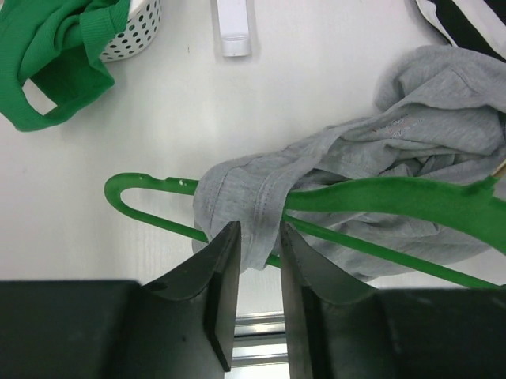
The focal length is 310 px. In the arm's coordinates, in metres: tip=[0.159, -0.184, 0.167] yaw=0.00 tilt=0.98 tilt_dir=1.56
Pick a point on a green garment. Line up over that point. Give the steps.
Green garment: at (53, 39)
Going straight down, the gripper lands at: (258, 229)
Gap right in the picture ≈ -0.146 m
Gap up in the picture ≈ 0.133 m
Picture right, in the arm's axes = (cos(yaw), sin(yaw)) = (cos(0.00), sin(0.00)) = (1.000, 0.000)
Picture up, in the arm's axes = (-sin(yaw), cos(yaw)) = (0.000, 1.000)
Move = gap right * picture right + gap up * picture up = -0.146 * (1.000, 0.000) + 0.133 * (0.000, 1.000) = (-0.146, 0.133) m
Target = tip + move = (0.159, -0.184) + (-0.146, 0.133) = (0.013, -0.051) m
Distance to move = sqrt((-0.146)^2 + 0.133^2) = 0.197 m
Already lined up (within 0.02 m)? 0.197 >= 0.02, so no
